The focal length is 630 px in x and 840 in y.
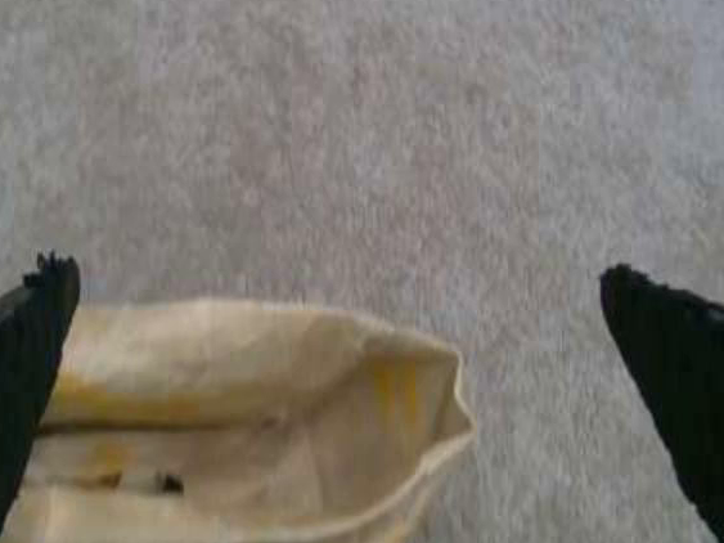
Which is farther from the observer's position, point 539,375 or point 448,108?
point 448,108

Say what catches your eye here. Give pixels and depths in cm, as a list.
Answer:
- crumpled brown paper bag (229, 487): 21.4 cm

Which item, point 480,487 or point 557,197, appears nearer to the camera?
point 480,487

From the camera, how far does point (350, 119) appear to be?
0.335 metres

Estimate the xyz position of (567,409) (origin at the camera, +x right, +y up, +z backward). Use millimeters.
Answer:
(96, -49, -309)

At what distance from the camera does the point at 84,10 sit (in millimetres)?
300

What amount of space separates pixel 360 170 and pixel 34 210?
0.156 metres

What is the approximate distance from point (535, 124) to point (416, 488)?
9.14 inches

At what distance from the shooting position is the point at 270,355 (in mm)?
194

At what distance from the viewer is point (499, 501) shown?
0.901 feet

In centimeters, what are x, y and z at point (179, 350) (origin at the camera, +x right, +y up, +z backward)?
(-5.4, -1.8, -18.1)

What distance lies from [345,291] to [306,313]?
9.4cm

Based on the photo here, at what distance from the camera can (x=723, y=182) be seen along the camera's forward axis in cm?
43.6

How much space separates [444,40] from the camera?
0.391 m

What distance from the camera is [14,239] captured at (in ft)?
0.784

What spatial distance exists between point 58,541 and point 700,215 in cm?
39.1

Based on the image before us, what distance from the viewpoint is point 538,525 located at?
0.277 m

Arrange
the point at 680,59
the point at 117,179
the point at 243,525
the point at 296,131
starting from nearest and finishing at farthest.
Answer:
the point at 243,525 < the point at 117,179 < the point at 296,131 < the point at 680,59
